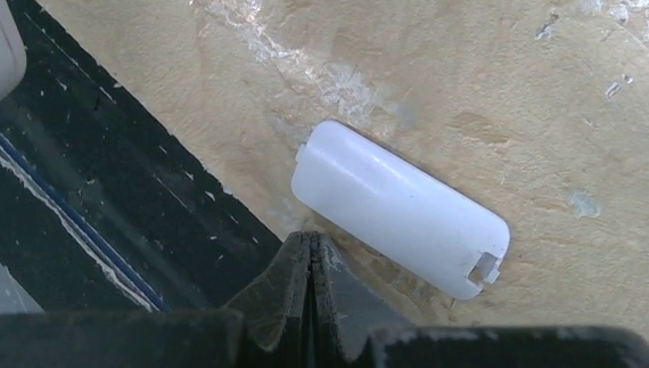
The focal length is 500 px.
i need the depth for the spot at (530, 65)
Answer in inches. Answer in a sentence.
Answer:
The estimated depth of the spot at (530, 65) from the camera is 4.7 in.
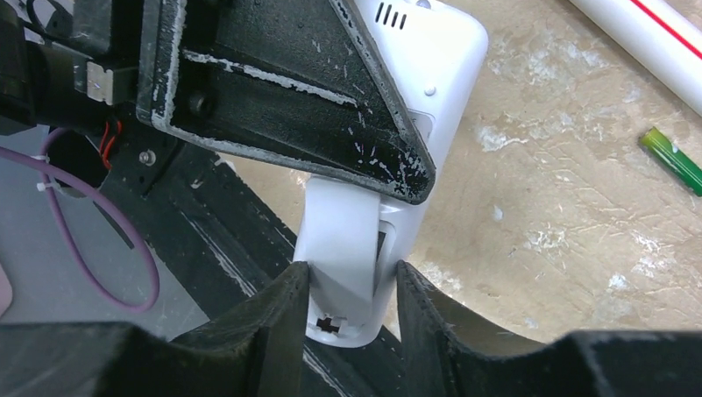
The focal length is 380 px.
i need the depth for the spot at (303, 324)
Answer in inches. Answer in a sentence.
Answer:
The estimated depth of the spot at (303, 324) from the camera is 4.6 in.
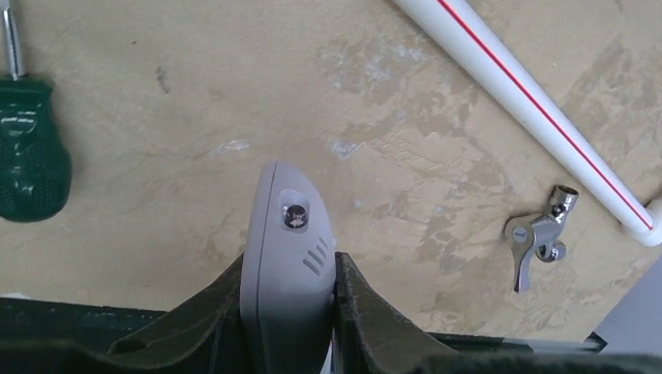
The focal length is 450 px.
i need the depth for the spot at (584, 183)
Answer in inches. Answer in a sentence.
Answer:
The estimated depth of the spot at (584, 183) from the camera is 15.1 in.
